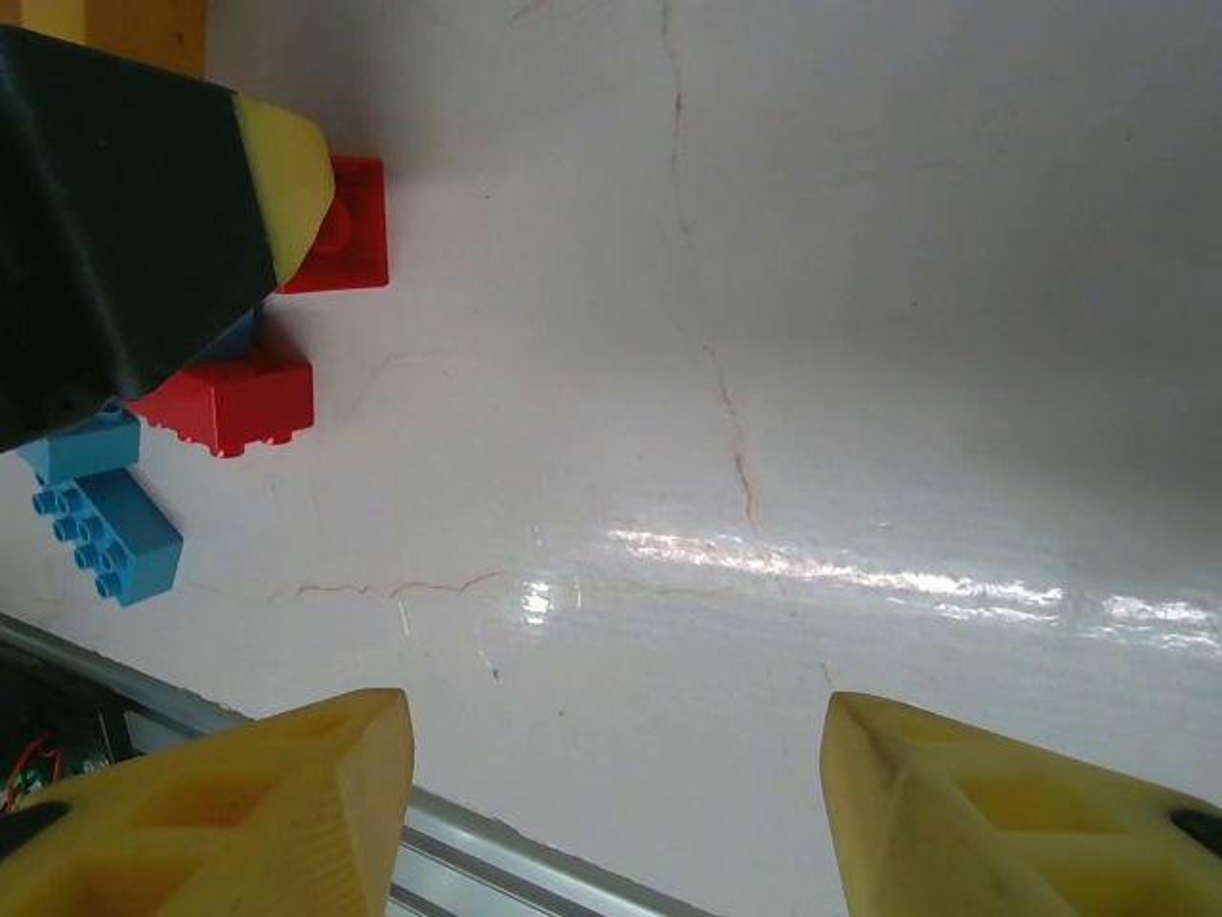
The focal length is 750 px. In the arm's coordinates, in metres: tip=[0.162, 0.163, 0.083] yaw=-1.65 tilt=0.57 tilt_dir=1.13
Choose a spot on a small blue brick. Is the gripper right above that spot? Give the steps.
Small blue brick: at (107, 516)
Going straight down, the gripper lands at: (801, 541)
Error right in the picture: about -0.260 m
Error up in the picture: about -0.039 m (as if seen from straight overhead; perspective puts the point's pixel above the landing spot)
Picture right, in the arm's axes = (cos(yaw), sin(yaw)) = (cos(-1.65), sin(-1.65)) = (-0.079, -0.997)
Picture up, in the arm's axes = (-sin(yaw), cos(yaw)) = (0.997, -0.079)
Move = error right * picture right + error up * picture up = -0.260 * (-0.079, -0.997) + (-0.039) * (0.997, -0.079) = (-0.018, 0.262) m
New position = tip + move = (0.162, 0.163) + (-0.018, 0.262) = (0.144, 0.425) m
Length of the move = sqrt((-0.018)^2 + 0.262^2) = 0.263 m
Lined up (within 0.02 m)? 0.263 >= 0.02, so no
